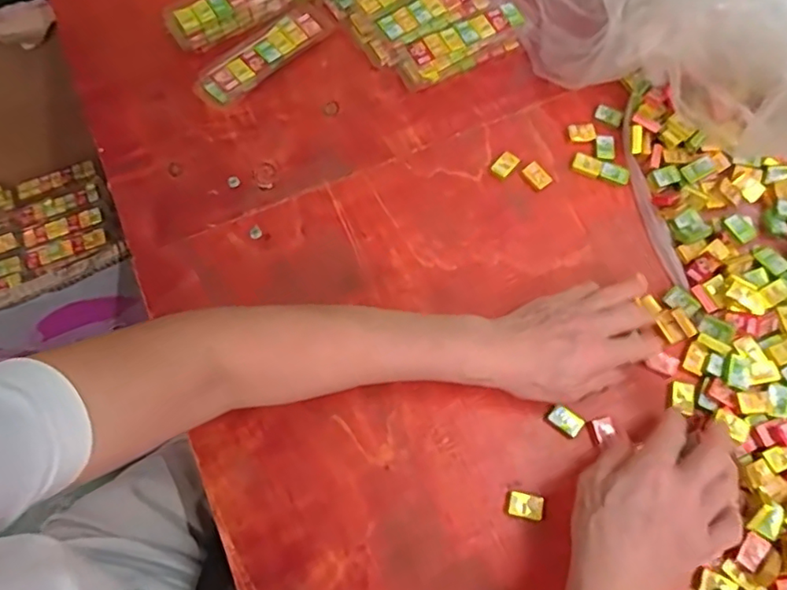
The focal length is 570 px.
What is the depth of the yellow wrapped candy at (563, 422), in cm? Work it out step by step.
Edges: (550, 409), (580, 431)
True size ≈ 2.9 cm
Apparent size = √((580 − 550)² + (431 − 409)²) = 37 px
Depth = focal length × true size ÷ apparent size = 570 × 2.9 ÷ 37 = 44.7 cm
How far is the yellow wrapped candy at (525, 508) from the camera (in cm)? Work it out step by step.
Edges: (506, 501), (544, 510)
True size ≈ 2.9 cm
Apparent size = √((544 − 506)² + (510 − 501)²) = 39 px
Depth = focal length × true size ÷ apparent size = 570 × 2.9 ÷ 39 = 42.4 cm
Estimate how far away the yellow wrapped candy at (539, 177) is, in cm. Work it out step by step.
Edges: (526, 165), (546, 186)
True size ≈ 2.7 cm
Apparent size = √((546 − 526)² + (186 − 165)²) = 29 px
Depth = focal length × true size ÷ apparent size = 570 × 2.7 ÷ 29 = 53.1 cm
